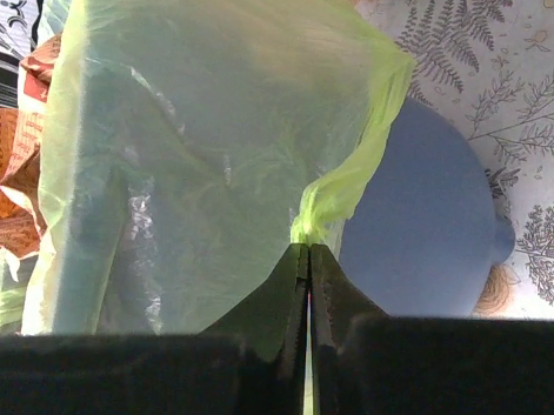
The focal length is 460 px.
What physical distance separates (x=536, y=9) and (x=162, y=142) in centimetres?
28.1

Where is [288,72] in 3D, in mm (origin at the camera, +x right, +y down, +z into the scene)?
(5, -53, 177)

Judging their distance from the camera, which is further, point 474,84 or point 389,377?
point 474,84

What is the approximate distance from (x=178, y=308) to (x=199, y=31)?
0.101m

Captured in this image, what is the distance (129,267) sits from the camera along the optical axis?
0.524ft

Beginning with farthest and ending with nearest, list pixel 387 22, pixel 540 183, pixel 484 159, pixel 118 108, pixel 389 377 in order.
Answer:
pixel 387 22, pixel 484 159, pixel 540 183, pixel 118 108, pixel 389 377

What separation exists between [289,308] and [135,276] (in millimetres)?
86

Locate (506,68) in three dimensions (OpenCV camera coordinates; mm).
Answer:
(164, -99, 313)

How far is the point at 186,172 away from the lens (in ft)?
0.543

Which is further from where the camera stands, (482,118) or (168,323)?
(482,118)

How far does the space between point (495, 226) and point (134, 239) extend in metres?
0.224

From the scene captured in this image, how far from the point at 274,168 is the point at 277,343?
107 millimetres

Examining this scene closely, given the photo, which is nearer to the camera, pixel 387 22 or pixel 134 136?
pixel 134 136

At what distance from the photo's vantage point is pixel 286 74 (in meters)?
0.177

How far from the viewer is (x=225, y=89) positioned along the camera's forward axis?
17.1 centimetres

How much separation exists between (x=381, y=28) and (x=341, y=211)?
33.4cm

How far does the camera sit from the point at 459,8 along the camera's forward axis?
35.4 cm

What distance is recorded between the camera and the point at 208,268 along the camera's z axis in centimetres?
16.5

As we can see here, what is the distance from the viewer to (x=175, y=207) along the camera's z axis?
6.42 inches

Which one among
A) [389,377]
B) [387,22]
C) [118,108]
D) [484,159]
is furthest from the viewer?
[387,22]

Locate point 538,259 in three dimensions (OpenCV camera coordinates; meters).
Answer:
(0.168, 0.033, 0.283)

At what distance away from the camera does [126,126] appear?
16.0cm

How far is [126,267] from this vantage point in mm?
159
